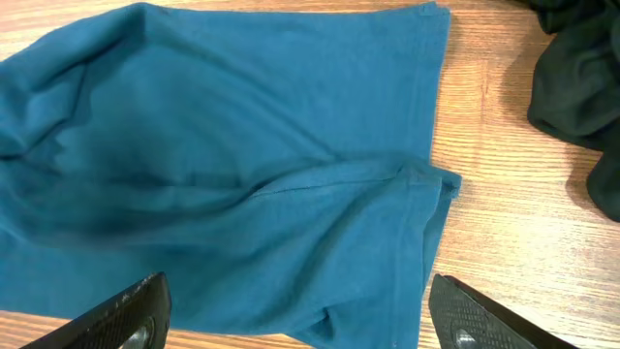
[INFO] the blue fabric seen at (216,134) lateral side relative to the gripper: left
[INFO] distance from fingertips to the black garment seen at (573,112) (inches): 9.9
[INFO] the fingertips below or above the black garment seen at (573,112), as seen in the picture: below
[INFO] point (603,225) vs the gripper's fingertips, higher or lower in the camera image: higher
